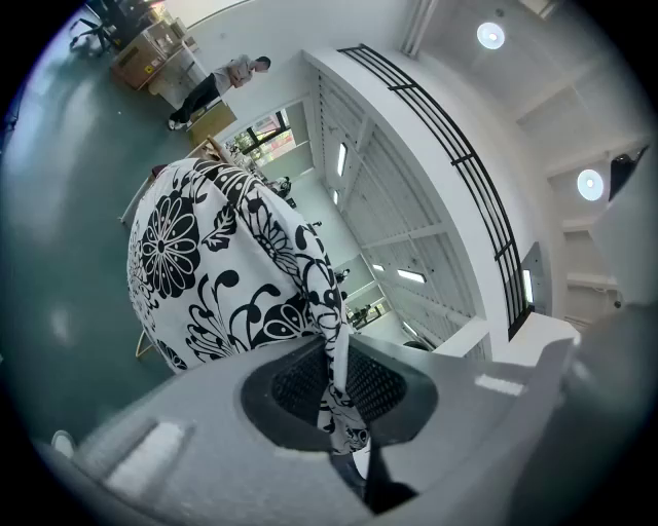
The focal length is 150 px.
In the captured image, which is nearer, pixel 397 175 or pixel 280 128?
pixel 397 175

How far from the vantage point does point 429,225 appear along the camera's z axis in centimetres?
218.7

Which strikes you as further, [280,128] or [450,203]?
[280,128]

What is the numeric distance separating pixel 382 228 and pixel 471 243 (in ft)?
8.710

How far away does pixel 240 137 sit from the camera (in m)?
2.783

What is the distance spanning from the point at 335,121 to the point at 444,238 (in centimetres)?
326.4

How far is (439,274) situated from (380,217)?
6.430 ft

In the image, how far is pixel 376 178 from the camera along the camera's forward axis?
9.240 feet

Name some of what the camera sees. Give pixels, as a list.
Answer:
- fabric (207, 258)

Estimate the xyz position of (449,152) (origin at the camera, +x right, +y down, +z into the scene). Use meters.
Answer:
(1.488, -1.347, 1.430)

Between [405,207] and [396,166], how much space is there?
0.725 meters

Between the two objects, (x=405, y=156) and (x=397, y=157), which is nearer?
(x=405, y=156)

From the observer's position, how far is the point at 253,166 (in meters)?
3.929

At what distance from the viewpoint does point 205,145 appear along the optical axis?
2.141ft

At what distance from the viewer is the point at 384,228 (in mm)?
3966

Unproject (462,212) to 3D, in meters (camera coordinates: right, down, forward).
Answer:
(1.536, -0.560, 1.461)

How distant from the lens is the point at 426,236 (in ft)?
7.959

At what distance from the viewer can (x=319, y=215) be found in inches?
226.67
